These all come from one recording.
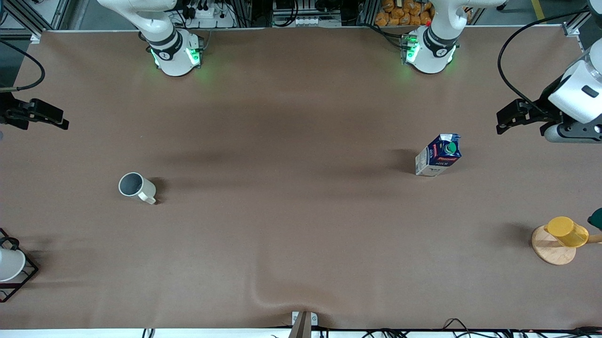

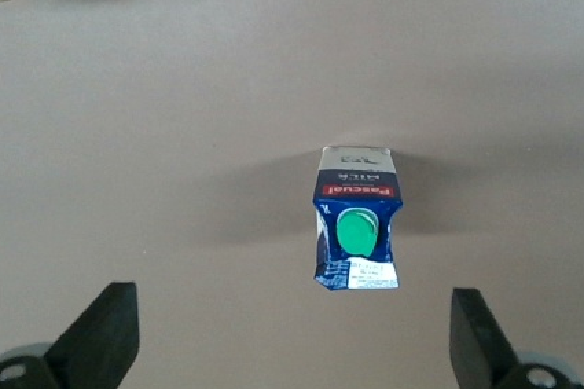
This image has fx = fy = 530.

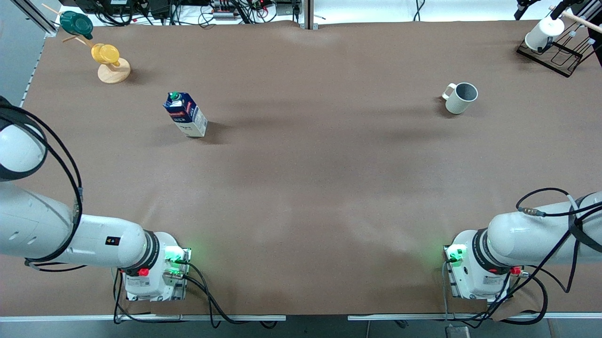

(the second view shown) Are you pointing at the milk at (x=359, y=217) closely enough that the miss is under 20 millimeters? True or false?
false
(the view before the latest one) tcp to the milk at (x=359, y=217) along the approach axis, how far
240 millimeters
